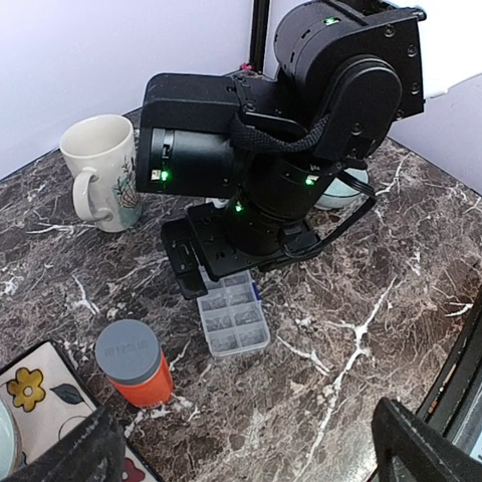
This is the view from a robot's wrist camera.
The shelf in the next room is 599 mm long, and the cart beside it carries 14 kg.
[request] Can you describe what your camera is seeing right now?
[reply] A black robot arm with small green lights reaches over a dark marbled surface that holds a mug, a clear compartment box, an orange container with a grey lid and part of a flower-patterned tray.
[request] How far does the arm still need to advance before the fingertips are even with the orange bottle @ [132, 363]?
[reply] Approximately 11.9cm.
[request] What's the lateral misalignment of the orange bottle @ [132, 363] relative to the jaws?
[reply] Left 8.5cm.
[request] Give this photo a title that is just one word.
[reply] Robotics
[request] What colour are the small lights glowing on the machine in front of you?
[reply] Bright green
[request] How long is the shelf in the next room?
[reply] 599 mm
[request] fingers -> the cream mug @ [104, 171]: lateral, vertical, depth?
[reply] Left 16.0cm / up 1.2cm / forward 30.4cm.
